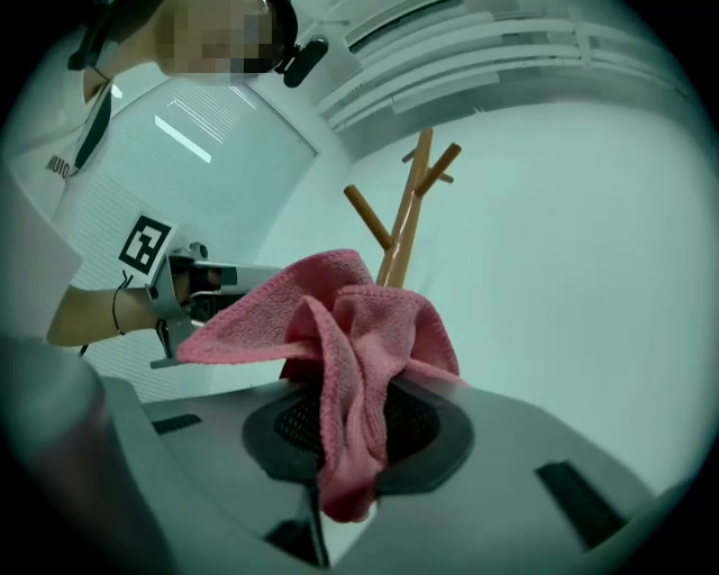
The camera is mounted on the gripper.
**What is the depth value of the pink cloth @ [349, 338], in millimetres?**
About 99 mm.

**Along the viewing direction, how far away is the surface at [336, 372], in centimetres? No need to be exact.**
I'd say 8 cm.

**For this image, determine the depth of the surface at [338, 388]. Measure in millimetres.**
Looks like 79 mm.

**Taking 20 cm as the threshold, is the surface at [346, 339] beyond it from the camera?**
Nope.

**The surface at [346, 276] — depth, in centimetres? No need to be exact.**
Estimated at 10 cm.

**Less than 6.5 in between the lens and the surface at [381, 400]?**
Yep.

